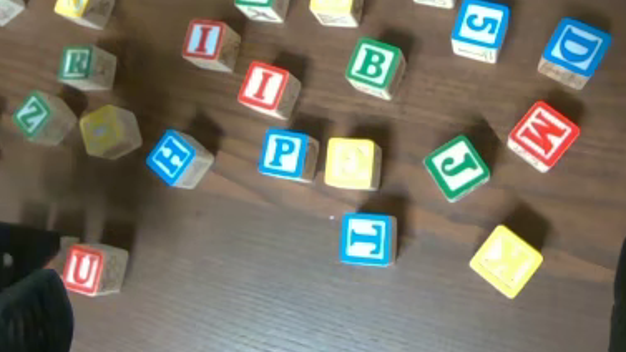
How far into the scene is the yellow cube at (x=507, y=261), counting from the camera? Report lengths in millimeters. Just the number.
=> 306
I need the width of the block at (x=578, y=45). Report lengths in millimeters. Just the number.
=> 31
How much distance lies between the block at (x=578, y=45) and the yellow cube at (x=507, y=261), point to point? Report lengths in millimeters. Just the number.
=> 135
